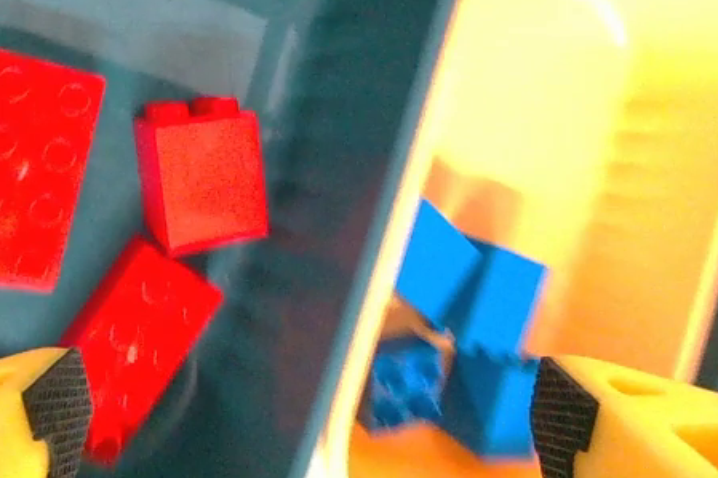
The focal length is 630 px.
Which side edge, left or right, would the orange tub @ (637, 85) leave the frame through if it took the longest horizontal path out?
left
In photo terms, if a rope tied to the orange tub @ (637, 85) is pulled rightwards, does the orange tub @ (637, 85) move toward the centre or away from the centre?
away from the centre
